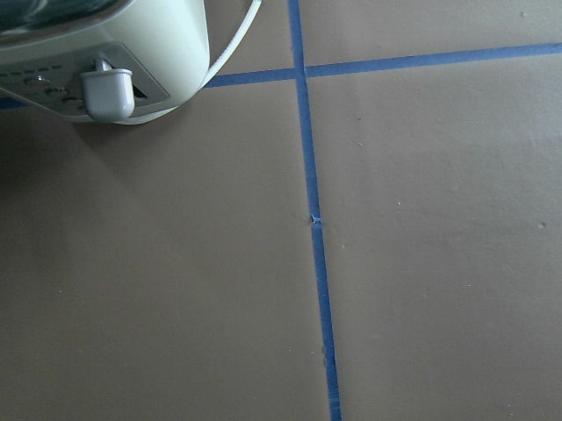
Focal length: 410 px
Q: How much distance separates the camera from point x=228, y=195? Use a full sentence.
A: The distance between the lens and point x=228, y=195 is 368 millimetres.
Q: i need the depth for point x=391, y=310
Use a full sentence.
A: Measured from the camera, point x=391, y=310 is 371 millimetres away.
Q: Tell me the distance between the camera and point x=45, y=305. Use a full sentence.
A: From the look of it, point x=45, y=305 is 369 millimetres from the camera.
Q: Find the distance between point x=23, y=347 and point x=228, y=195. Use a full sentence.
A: The distance of point x=23, y=347 from point x=228, y=195 is about 233 millimetres.
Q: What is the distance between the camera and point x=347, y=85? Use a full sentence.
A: Point x=347, y=85 appears at a camera distance of 366 millimetres.
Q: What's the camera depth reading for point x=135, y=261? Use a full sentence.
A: In this image, the depth of point x=135, y=261 is roughly 369 millimetres.
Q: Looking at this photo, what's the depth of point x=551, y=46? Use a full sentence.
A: The z-distance from the camera to point x=551, y=46 is 366 millimetres.
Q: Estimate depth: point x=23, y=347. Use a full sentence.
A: Seen from the camera, point x=23, y=347 lies at a depth of 369 millimetres.
